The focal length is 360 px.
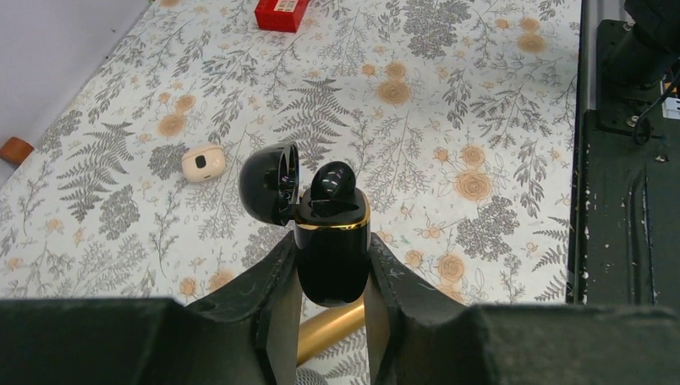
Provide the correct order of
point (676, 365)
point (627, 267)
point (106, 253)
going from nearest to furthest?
point (676, 365) < point (627, 267) < point (106, 253)

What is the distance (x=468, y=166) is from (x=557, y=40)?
10.35 inches

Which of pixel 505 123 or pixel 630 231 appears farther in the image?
pixel 505 123

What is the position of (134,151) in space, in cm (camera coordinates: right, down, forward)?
(-28.1, -5.7, 49.4)

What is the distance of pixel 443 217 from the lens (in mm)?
415

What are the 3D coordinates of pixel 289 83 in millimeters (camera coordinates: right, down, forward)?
(-73, -159, 529)

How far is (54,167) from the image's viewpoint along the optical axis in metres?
0.492

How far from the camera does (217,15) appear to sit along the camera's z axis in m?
0.615

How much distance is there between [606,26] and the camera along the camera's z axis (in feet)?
1.703

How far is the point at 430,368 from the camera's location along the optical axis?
53 mm

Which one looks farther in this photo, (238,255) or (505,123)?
(505,123)

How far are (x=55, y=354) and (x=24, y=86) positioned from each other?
2.141 feet

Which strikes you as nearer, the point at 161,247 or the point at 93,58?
the point at 161,247

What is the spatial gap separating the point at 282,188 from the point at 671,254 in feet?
1.486

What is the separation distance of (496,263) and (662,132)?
0.272 m

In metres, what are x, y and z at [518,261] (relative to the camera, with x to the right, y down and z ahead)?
(0.189, 0.074, 0.385)

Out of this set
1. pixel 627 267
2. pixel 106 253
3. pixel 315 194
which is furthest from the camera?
pixel 106 253

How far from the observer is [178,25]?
2.004 ft

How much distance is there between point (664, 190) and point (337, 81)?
0.417 m

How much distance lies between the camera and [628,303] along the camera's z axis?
0.356 m

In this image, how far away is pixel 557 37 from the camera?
53.0cm

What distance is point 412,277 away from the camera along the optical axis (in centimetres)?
9.5

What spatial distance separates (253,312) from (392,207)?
0.366m
